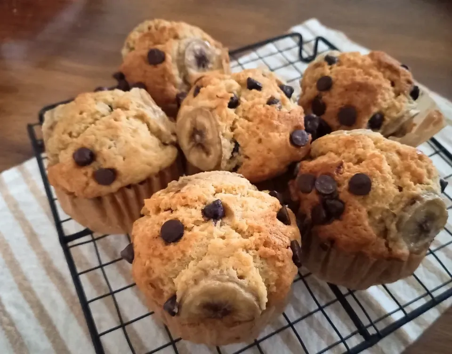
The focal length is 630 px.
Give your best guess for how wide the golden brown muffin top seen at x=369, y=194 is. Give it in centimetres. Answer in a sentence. A grasp on the golden brown muffin top seen at x=369, y=194 requires a jaw opening of about 7.0 cm.
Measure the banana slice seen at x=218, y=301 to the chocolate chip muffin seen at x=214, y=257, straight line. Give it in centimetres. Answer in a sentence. Going straight from the banana slice seen at x=218, y=301 to the chocolate chip muffin seen at x=214, y=257 covers 1.8 cm.
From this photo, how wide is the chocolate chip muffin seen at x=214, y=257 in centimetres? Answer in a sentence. The real width of the chocolate chip muffin seen at x=214, y=257 is roughly 7.3 cm.
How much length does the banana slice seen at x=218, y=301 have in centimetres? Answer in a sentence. The physical length of the banana slice seen at x=218, y=301 comes to roughly 3.0 cm.
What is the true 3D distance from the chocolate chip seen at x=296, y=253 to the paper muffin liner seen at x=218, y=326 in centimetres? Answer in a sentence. The real-world distance between the chocolate chip seen at x=296, y=253 and the paper muffin liner seen at x=218, y=326 is approximately 4.5 cm.
